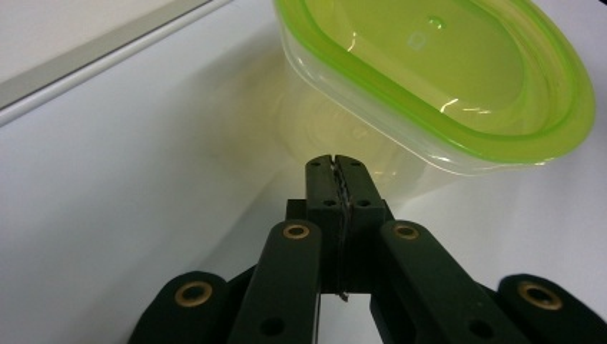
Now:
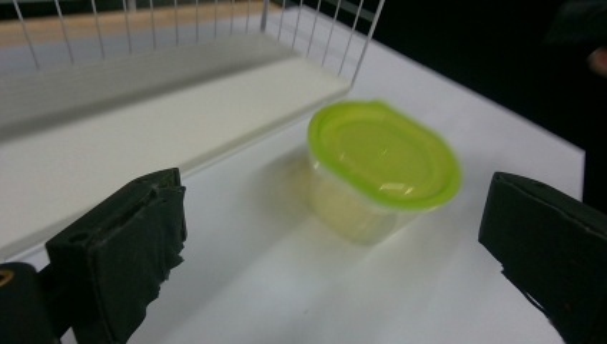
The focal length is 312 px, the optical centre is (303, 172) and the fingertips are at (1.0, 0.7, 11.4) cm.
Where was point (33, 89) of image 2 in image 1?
out of view
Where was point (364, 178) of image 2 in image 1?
[404, 86]
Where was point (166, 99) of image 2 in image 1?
out of view
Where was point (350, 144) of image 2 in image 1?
[365, 14]
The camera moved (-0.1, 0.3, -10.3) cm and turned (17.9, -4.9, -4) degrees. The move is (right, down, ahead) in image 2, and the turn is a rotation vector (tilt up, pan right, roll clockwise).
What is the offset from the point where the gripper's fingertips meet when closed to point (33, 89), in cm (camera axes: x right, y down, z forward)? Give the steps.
In image 1: out of view, so can't triangulate
Depth by eye ≈ 23.5 cm
Right of the camera ≈ -20.6 cm
Down from the camera ≈ -6.3 cm
Offset = (right, down, depth) − fingertips = (-20.6, -6.3, 23.5) − (1.0, 0.7, 11.4) = (-21.6, -7.0, 12.1) cm
If I closed now, would that point be between the fingertips? no
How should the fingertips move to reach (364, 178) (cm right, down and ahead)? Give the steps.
In image 1: (404, 86)
Lens distortion: small
With the camera's turn undone = (404, 86) rotated by (-17.9, 4.9, 4) degrees = (433, 193)
Parallax in x = 433 − 364 = 69 px
Pixels from centre = 433 − 303 = 130 px
Depth = (focal length × move right − pixels from centre × move ahead) / parallax = (312 × (-0.1) − 130 × (-10.3)) / 69 = (-31.2 − (-1339)) / 69 = 1307.8 / 69 = 19.0 cm
Right of the camera = (x − centre x) × depth / focal length = (364 − 303) × 19.0 / 312 = 3.7 cm
Down from the camera = (y − centre y) × depth / focal length = (178 − 172) × 19.0 / 312 = 0.4 cm
Offset = (right, down, depth) − fingertips = (3.7, 0.4, 19.0) − (1.0, 0.7, 11.4) = (2.7, -0.3, 7.6) cm
If I closed now, would that point be between the fingertips? no
